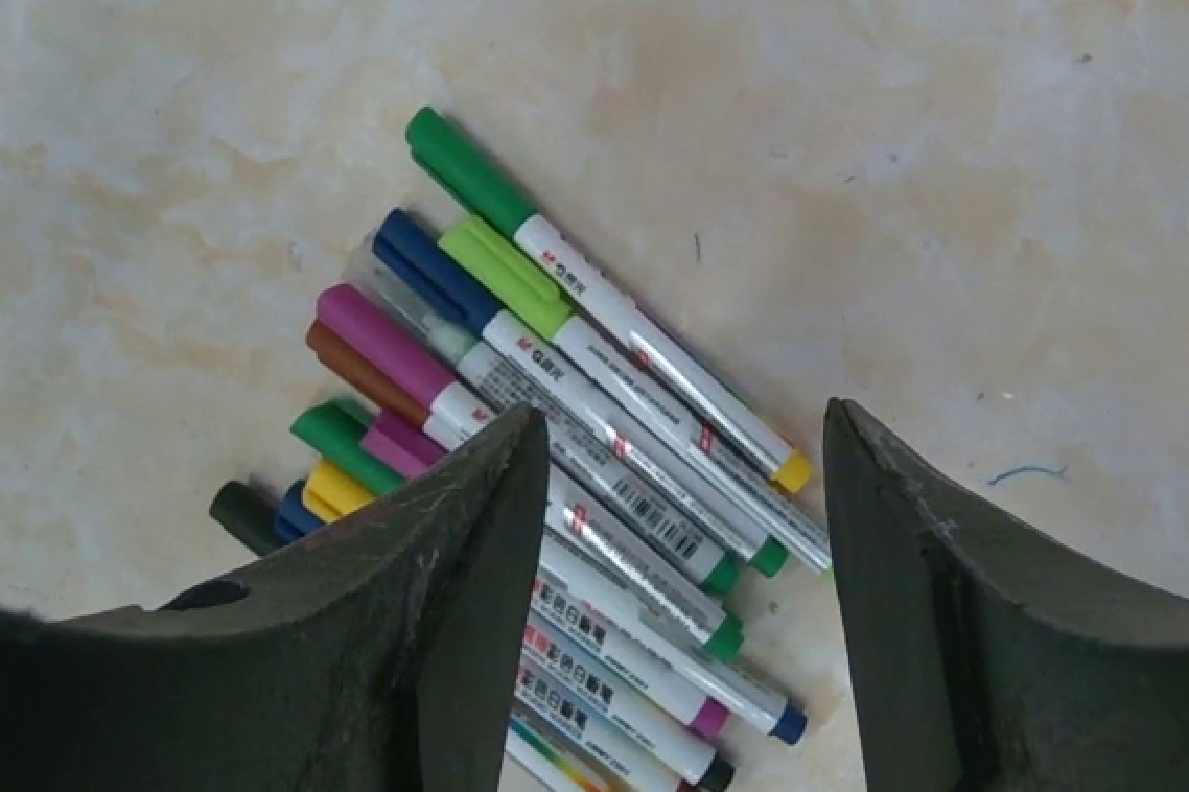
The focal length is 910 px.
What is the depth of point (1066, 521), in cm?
23.3
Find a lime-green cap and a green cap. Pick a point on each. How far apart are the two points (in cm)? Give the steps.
Lime-green cap: pixel (490, 258), depth ≈ 23.9 cm
Green cap: pixel (446, 153), depth ≈ 24.0 cm
Gap across the image ≈ 3.0 cm
Depth gap = 24.0 − 23.9 = 0.1 cm
Straight-line distance = √(gap across the image² + depth gap²) = √(3.0² + 0.1²) = 3.0 cm
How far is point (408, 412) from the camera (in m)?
0.242
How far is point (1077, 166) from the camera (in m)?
0.231
